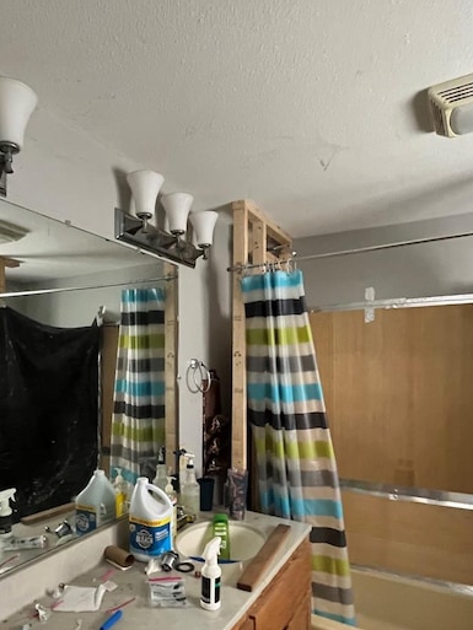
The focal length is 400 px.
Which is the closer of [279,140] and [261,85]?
[261,85]

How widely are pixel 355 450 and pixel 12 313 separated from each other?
1.98 metres

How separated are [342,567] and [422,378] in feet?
3.50

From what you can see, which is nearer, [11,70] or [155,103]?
[11,70]

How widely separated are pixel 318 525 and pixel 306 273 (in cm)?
146

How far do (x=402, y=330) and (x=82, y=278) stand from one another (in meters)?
1.75

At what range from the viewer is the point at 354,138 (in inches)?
60.6

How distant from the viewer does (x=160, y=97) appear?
47.9 inches

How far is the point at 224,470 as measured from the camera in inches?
77.8

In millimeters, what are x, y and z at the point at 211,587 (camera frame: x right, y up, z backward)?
(-66, -709, -964)

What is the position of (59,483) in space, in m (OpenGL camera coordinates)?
(-0.56, -0.54, -1.15)

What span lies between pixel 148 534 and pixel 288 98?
1.39 metres

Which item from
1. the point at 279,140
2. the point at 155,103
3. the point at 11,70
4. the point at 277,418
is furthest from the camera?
the point at 277,418

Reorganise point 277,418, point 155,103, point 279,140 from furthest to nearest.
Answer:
point 277,418
point 279,140
point 155,103

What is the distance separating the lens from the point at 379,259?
2.49m

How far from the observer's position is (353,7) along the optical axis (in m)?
1.02

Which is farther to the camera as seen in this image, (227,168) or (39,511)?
(227,168)

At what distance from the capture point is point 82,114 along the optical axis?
1242 mm

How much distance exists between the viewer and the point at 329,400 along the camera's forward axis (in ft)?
7.95

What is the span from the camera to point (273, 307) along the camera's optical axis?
1.92 metres

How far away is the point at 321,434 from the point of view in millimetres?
1845

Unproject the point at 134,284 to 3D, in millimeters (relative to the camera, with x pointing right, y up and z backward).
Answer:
(-402, 108, -1523)

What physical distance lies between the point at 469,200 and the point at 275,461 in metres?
1.56
